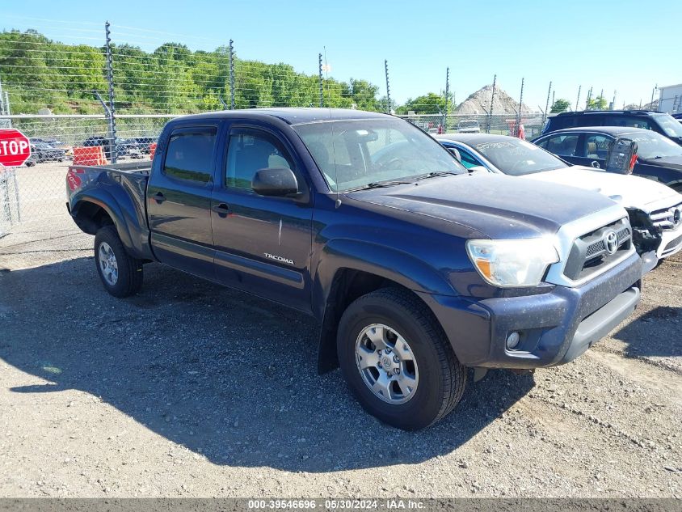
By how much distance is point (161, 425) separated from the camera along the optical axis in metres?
3.67

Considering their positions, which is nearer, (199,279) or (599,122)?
(199,279)

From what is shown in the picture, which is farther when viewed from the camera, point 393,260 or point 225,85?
point 225,85

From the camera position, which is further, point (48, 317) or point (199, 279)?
point (199, 279)

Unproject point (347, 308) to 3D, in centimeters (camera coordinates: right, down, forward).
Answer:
(4, 33, 363)

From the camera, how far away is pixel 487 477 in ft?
10.1

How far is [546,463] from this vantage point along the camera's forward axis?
125 inches

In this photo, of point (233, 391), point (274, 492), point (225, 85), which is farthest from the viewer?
point (225, 85)

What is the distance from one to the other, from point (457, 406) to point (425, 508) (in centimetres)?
104

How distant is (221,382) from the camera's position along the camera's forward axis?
421 centimetres

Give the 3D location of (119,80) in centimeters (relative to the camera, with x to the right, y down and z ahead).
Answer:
(-649, -513, 1689)

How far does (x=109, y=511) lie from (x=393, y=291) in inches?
74.4

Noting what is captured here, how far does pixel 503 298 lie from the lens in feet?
9.91

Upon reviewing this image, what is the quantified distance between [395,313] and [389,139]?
1.86 metres

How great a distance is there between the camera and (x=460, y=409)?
3756 millimetres

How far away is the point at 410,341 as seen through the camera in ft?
10.8

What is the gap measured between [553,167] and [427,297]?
501 cm

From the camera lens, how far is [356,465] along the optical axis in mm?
3215

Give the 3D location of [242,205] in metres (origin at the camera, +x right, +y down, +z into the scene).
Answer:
(-0.74, -0.38, 4.36)

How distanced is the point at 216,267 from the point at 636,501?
3315mm

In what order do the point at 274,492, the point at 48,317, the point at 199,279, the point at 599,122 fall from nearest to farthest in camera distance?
the point at 274,492
the point at 48,317
the point at 199,279
the point at 599,122

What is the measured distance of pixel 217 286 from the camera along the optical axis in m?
6.43

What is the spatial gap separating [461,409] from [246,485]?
1478 mm
